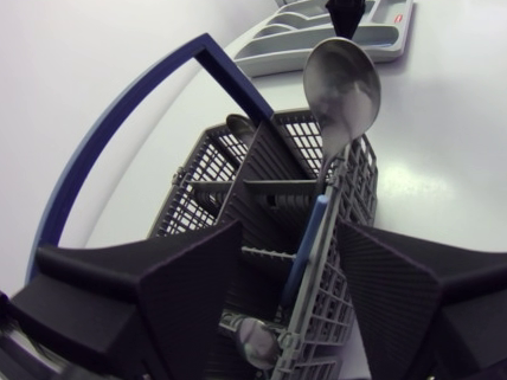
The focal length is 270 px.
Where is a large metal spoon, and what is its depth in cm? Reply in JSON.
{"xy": [340, 76], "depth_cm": 11.8}
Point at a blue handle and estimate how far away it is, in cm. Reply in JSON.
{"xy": [200, 50], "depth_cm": 15.5}
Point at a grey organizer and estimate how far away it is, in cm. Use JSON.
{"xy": [385, 17], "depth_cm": 47.9}
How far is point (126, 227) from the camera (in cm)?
43.9
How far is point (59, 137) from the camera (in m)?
0.459
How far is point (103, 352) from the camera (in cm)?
2.5
